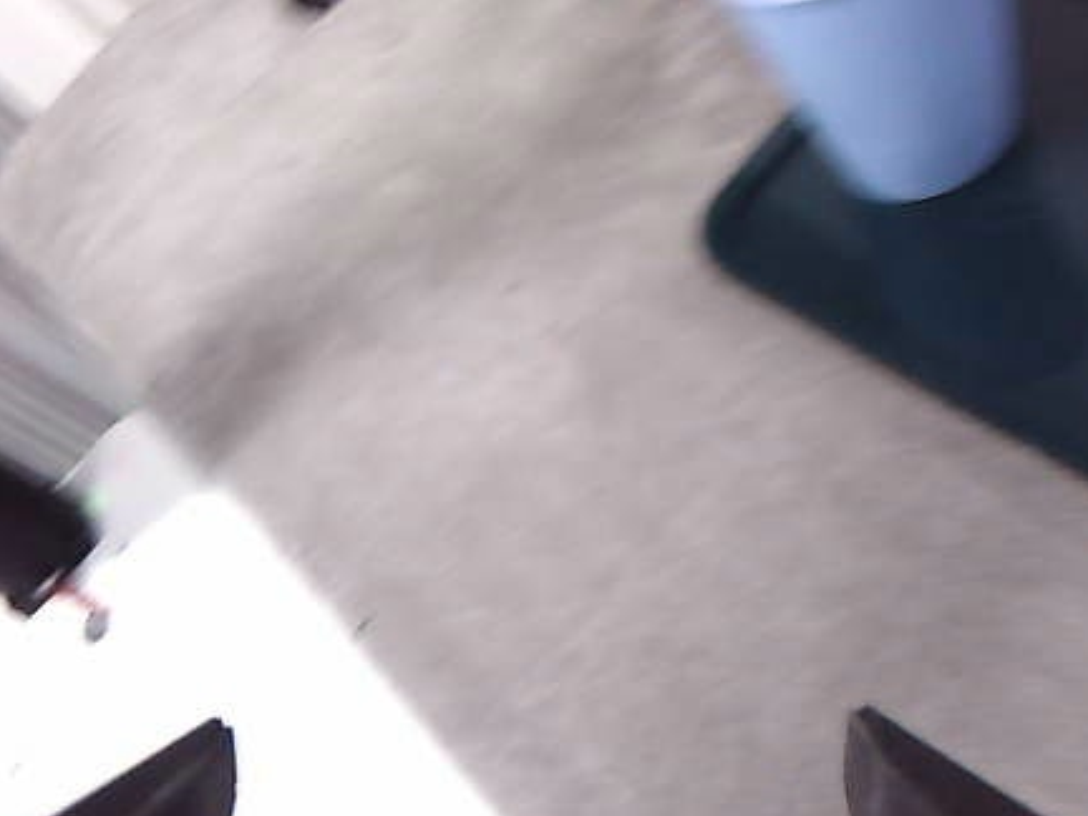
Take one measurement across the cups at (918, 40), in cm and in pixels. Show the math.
Real size ≈ 8.3 cm
Edges: (746, 40), (1016, 40)
Size in pixels = 1016 − 746 = 270 px
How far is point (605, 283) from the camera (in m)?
0.446
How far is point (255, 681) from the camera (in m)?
0.443
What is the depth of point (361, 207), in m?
0.550
